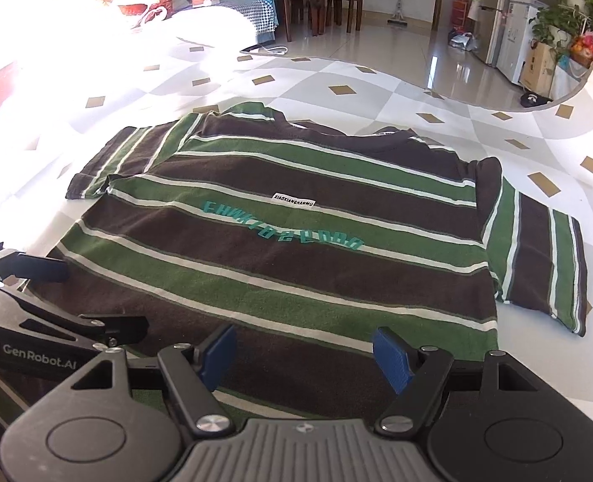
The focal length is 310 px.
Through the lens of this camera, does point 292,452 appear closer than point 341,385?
Yes

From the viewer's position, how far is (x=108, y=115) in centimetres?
53.5

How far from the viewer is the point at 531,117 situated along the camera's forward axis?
537mm

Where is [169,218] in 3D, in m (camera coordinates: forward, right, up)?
(0.263, -0.113, 0.021)

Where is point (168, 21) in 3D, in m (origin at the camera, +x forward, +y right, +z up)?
(0.999, -0.542, 0.933)

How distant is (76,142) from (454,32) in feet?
11.760

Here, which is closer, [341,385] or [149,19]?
[341,385]

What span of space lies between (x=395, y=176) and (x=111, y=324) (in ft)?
0.899

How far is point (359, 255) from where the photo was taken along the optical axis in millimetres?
231

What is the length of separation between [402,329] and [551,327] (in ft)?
0.450

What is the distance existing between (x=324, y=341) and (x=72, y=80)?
83.6cm

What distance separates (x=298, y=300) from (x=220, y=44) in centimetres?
162.6

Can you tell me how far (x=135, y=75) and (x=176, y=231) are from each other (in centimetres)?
63.2

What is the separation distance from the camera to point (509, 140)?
17.98 inches

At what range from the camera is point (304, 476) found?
0.041 m

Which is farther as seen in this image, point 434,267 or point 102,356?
point 434,267

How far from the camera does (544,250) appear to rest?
0.755 ft

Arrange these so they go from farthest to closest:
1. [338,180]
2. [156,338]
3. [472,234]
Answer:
[338,180] → [472,234] → [156,338]

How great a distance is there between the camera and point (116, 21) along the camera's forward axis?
2.263 ft

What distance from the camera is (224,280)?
8.55 inches

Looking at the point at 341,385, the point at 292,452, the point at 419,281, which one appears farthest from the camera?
the point at 419,281

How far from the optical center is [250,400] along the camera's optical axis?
0.153 metres

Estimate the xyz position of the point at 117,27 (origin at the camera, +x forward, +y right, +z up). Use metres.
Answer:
(0.703, -0.574, 0.695)
